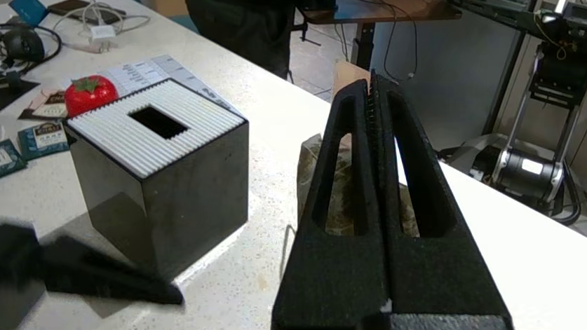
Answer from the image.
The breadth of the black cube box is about 20.1 cm.
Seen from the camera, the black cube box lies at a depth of 44.9 cm.
